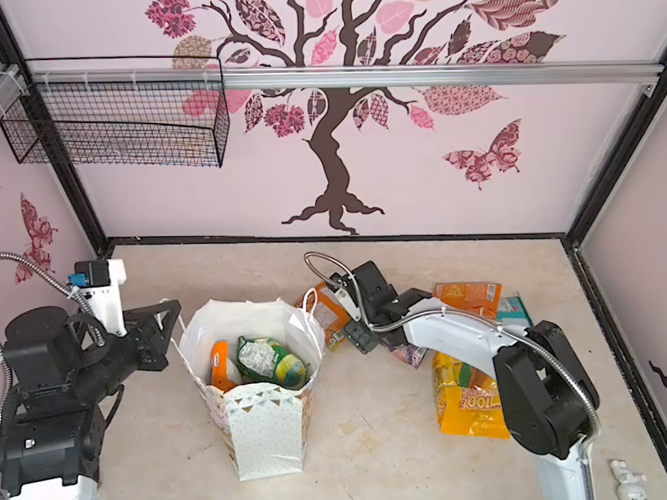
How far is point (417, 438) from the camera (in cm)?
91.6
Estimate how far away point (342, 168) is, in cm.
114.2
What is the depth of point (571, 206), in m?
1.238
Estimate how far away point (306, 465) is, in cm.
87.9
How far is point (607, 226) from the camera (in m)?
1.199
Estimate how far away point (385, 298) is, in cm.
79.6
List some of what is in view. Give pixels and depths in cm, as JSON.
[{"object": "black wire basket", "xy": [87, 118], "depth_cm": 97.4}]
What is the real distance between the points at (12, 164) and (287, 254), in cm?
58.5
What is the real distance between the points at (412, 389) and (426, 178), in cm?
49.8
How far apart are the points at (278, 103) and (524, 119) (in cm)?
51.6
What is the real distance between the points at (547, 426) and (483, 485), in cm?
37.2
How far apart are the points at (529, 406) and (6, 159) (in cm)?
90.1
